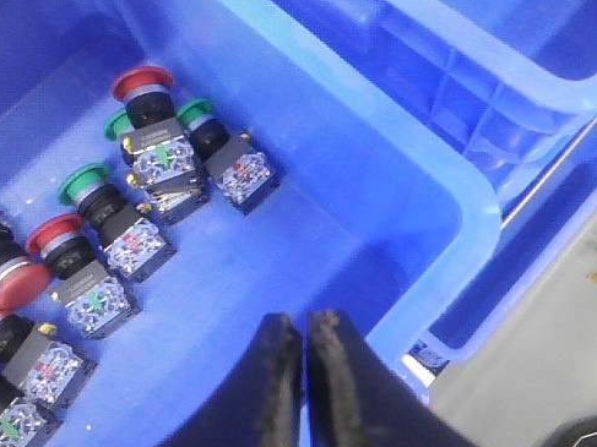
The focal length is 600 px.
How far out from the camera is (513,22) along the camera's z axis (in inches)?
17.56

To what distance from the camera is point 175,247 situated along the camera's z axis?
1.312ft

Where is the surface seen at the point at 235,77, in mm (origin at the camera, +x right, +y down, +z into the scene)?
(-35, -81, 332)

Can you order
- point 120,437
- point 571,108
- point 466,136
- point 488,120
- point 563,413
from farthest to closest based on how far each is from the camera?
point 563,413
point 120,437
point 466,136
point 488,120
point 571,108

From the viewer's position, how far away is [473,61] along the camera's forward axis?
254 mm

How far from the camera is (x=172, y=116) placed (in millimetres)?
371

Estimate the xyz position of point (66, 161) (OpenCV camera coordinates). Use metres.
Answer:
(-0.162, -0.044, 0.422)

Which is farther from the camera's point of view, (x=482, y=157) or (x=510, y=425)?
(x=510, y=425)

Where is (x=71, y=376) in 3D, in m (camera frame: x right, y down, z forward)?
(-0.133, 0.090, 0.356)

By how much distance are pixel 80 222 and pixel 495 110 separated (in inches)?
10.25

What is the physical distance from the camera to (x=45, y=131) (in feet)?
1.408

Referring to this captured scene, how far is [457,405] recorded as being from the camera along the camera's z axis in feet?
3.495

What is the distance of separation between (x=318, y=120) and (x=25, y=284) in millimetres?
215

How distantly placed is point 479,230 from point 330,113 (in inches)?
3.39

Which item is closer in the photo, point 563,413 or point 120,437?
point 120,437

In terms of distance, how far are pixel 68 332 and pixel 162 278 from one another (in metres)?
0.068

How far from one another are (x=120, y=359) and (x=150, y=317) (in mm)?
31

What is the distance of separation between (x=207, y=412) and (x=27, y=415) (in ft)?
1.027

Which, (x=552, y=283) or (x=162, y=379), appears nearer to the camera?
(x=162, y=379)

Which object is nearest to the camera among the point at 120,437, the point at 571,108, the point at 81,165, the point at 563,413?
the point at 571,108

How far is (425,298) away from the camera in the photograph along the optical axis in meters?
0.227

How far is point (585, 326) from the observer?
1079 millimetres

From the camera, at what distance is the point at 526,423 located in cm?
105.2
